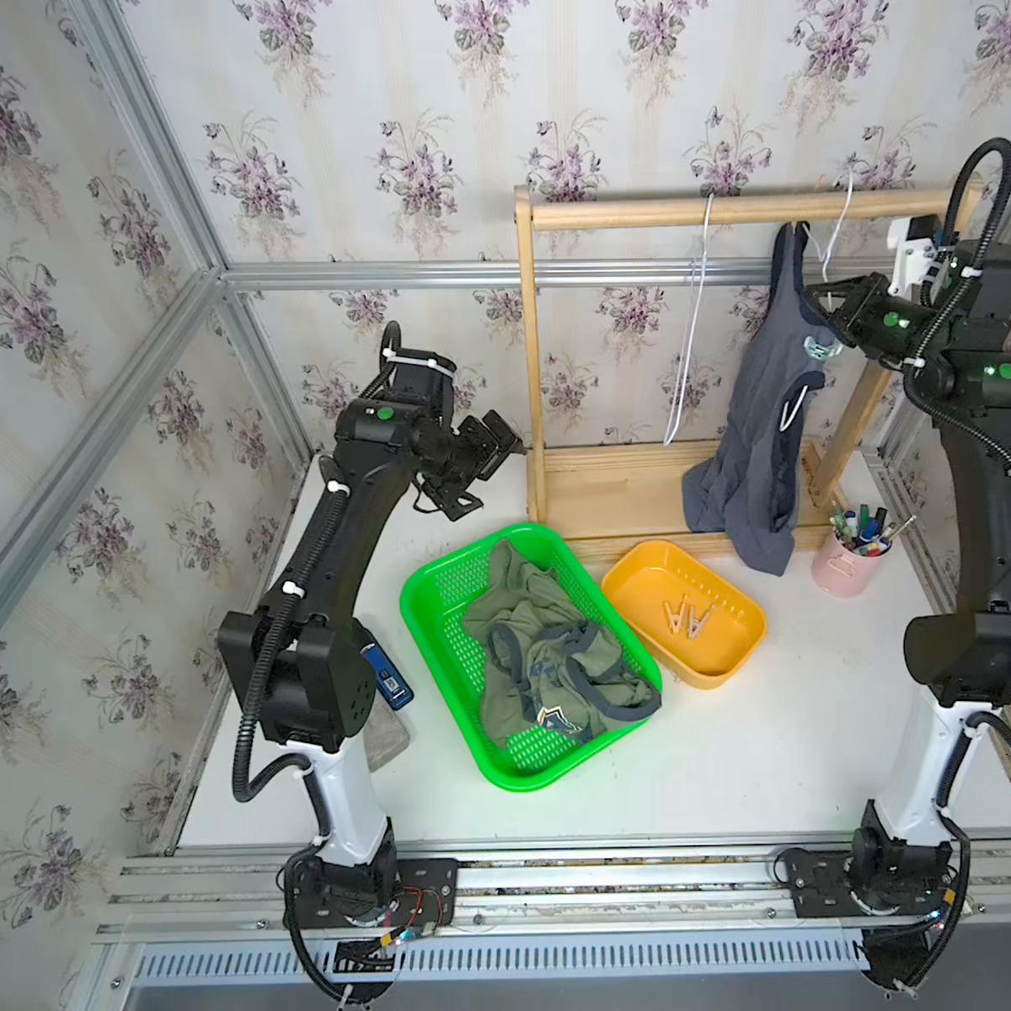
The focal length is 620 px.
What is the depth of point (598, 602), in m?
0.906
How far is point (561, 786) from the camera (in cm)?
74.9
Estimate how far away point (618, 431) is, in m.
1.250
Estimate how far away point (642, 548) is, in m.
1.011
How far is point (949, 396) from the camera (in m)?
0.563
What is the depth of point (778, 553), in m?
0.979
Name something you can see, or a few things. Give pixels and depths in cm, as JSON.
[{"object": "green graphic tank top", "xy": [546, 666], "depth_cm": 83.5}, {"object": "yellow plastic tray", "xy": [687, 618], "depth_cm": 97.9}, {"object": "green perforated plastic basket", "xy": [436, 602], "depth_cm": 98.1}]
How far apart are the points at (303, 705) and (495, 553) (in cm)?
49.2
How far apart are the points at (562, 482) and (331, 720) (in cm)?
75.2
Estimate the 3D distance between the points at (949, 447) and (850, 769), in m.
0.506
